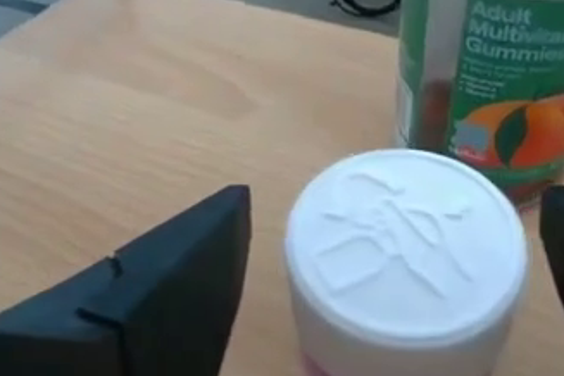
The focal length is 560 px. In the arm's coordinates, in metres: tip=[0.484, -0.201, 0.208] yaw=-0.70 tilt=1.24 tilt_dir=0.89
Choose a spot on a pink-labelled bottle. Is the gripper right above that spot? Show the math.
Pink-labelled bottle: at (404, 261)
Spot straight below the gripper: (402, 205)
Gap right in the picture ~ -0.001 m
Gap up in the picture ~ -0.020 m
Picture right, in the arm's axes = (cos(yaw), sin(yaw)) = (cos(-0.70), sin(-0.70)) = (0.765, -0.644)
Picture up, in the arm's axes = (-sin(yaw), cos(yaw)) = (0.644, 0.765)
Move = gap right * picture right + gap up * picture up = -0.001 * (0.765, -0.644) + (-0.020) * (0.644, 0.765) = (-0.014, -0.015) m
New position = tip + move = (0.484, -0.201) + (-0.014, -0.015) = (0.470, -0.216) m
Distance to move = sqrt((-0.014)**2 + (-0.015)**2) = 0.021 m
Lined up (within 0.02 m)? 0.021 >= 0.02, so no
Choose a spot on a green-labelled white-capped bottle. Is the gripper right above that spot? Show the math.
Green-labelled white-capped bottle: at (535, 2)
Spot straight below the gripper: (402, 205)
Gap right in the picture ~ 0.034 m
Gap up in the picture ~ 0.046 m
Picture right, in the arm's axes = (cos(yaw), sin(yaw)) = (cos(-0.70), sin(-0.70)) = (0.765, -0.644)
Picture up, in the arm's axes = (-sin(yaw), cos(yaw)) = (0.644, 0.765)
Move = gap right * picture right + gap up * picture up = 0.034 * (0.765, -0.644) + 0.046 * (0.644, 0.765) = (0.056, 0.013) m
New position = tip + move = (0.484, -0.201) + (0.056, 0.013) = (0.540, -0.188) m
Distance to move = sqrt(0.056**2 + 0.013**2) = 0.057 m
Lined up (within 0.02 m)? 0.057 >= 0.02, so no
